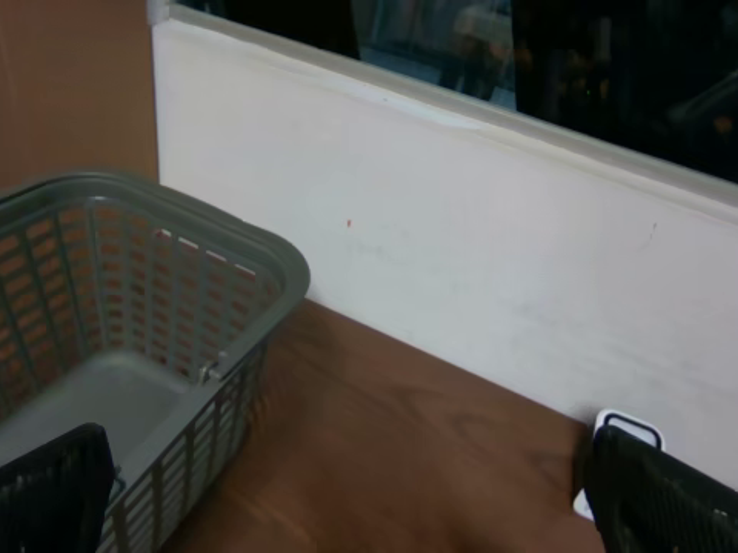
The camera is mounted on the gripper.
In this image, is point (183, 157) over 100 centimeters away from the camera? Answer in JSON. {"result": false}
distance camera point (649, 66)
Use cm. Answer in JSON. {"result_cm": 53.1}
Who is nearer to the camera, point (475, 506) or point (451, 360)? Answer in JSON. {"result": "point (475, 506)"}
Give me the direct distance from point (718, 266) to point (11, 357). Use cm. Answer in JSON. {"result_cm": 77.1}
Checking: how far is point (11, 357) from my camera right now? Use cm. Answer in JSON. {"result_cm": 49.7}
